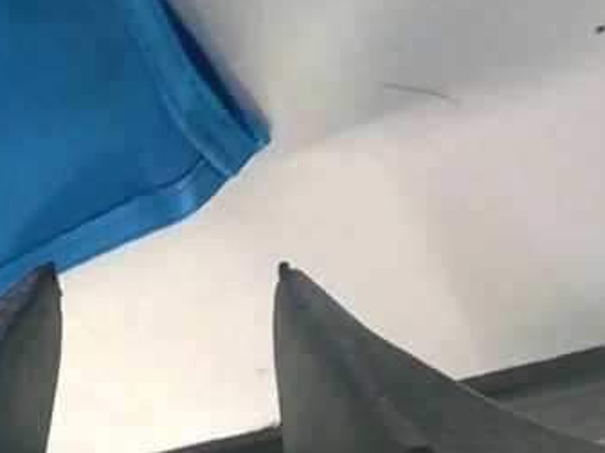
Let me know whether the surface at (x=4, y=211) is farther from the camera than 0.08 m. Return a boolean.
true
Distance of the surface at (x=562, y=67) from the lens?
It's roughly 0.155 m from the lens.
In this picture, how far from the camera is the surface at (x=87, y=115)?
Looks like 0.172 m.
